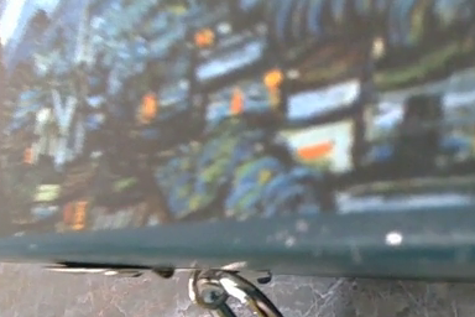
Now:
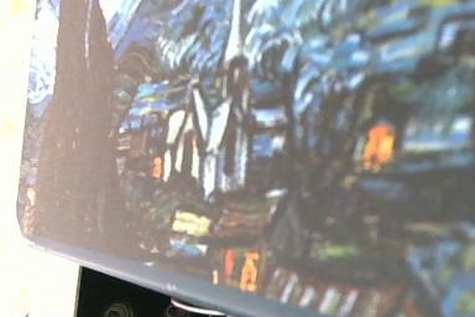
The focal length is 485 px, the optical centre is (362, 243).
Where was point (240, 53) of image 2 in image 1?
moved
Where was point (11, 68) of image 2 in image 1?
out of view
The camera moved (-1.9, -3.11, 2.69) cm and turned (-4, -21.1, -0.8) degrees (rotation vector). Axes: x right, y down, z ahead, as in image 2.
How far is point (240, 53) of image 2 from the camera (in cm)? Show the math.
Match in image 1: it moved, so can't triangulate
Estimated depth: about 6.4 cm
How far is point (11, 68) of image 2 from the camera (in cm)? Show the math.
Match in image 1: out of view, so can't triangulate
Estimated depth: about 56.3 cm
